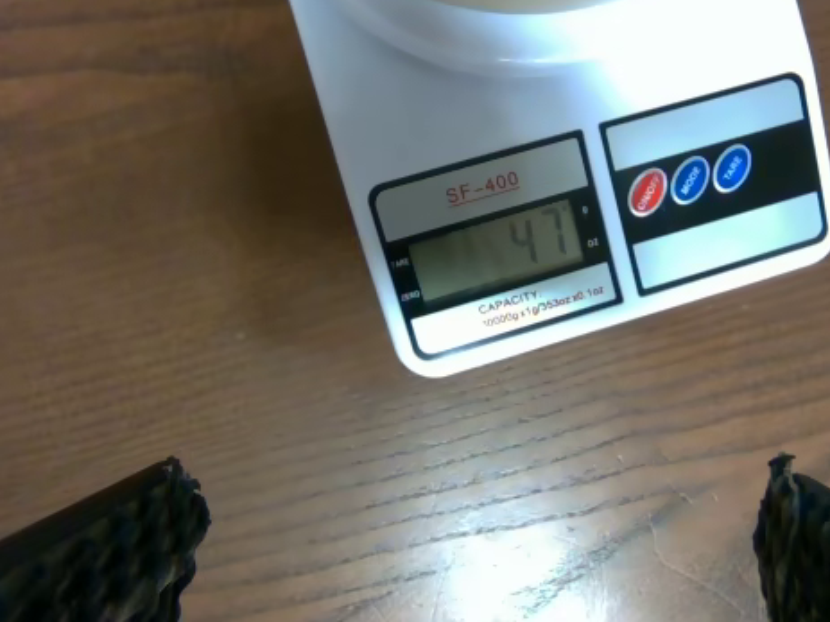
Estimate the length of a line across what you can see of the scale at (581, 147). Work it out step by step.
Physical size ≈ 14.8 cm
Opposite edges: (344, 182), (809, 53)
Size in pixels = √((809 - 344)² + (182 - 53)²) = 483 px
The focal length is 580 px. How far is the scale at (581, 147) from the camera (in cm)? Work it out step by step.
Distance from the camera = focal length · physical size / size in pixels = 580 · 14.8 / 483 = 17.8 cm
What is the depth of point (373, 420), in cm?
19.2
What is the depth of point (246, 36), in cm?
18.7
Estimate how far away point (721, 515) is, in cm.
20.3
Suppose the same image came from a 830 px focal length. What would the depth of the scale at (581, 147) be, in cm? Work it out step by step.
Distance from the camera = focal length · physical size / size in pixels = 830 · 14.8 / 483 = 25.4 cm
